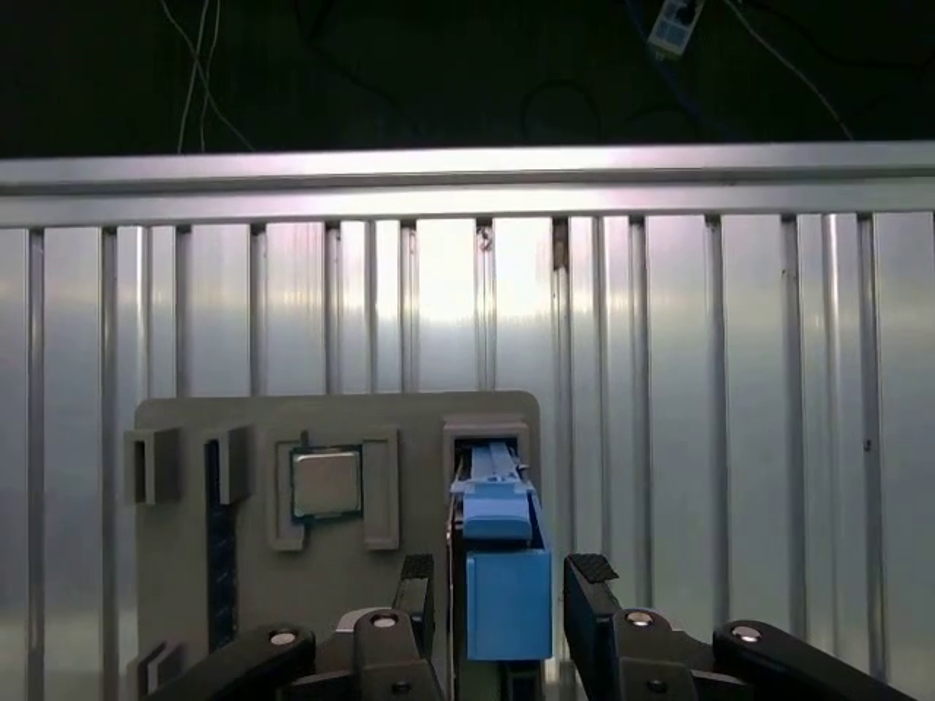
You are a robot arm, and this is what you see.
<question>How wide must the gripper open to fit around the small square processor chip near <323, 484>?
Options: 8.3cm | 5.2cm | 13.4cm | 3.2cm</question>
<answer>3.2cm</answer>
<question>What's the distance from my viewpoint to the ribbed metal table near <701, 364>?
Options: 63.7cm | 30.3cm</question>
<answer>30.3cm</answer>
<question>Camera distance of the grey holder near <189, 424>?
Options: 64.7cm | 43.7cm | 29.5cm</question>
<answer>29.5cm</answer>
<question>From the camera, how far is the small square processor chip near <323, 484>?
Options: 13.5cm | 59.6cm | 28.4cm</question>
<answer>28.4cm</answer>
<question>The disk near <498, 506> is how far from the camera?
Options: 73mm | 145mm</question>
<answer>145mm</answer>
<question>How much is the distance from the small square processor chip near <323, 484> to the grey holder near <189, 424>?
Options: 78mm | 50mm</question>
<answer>78mm</answer>
